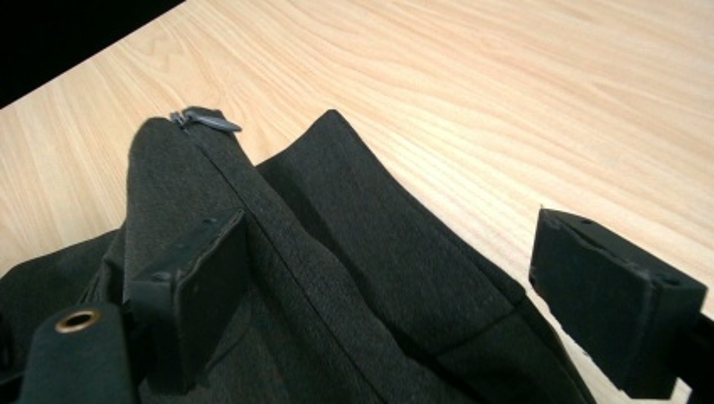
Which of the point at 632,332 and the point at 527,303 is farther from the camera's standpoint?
the point at 527,303

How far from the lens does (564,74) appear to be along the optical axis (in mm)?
239

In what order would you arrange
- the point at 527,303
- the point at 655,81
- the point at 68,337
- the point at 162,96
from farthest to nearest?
the point at 162,96, the point at 655,81, the point at 527,303, the point at 68,337

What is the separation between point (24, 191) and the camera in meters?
0.279

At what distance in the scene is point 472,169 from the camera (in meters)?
0.215

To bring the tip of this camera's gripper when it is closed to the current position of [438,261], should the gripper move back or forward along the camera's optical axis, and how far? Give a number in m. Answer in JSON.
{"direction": "forward", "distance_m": 0.063}

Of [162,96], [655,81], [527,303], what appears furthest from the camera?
[162,96]

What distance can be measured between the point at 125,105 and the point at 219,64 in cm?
8.8

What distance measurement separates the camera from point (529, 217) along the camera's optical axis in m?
0.192

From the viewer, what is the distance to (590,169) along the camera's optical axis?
0.657 feet

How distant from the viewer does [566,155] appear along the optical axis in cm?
20.8

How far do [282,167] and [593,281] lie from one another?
19.1cm

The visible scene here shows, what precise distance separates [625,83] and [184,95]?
0.322 meters

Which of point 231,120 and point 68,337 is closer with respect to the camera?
point 68,337

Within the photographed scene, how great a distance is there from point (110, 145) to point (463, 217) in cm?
27.4

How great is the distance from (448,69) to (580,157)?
10.8cm

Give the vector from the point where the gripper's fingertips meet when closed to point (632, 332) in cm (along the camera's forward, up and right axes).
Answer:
(-4.7, -1.7, 4.1)

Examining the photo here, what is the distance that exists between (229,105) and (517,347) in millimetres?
254

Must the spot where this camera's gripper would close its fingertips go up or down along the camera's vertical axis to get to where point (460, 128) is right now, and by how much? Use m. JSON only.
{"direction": "up", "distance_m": 0.053}

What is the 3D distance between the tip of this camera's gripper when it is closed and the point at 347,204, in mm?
92

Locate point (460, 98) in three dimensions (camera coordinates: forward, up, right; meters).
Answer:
(0.245, 0.069, 0.070)

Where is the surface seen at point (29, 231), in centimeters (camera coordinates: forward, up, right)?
(25.5, -2.1, -22.9)

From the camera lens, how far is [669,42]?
23.7 cm

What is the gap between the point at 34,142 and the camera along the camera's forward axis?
1.015ft

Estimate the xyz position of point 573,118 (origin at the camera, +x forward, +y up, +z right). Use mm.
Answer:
(220, 50, 131)

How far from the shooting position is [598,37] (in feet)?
0.822

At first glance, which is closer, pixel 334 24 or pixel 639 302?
pixel 639 302
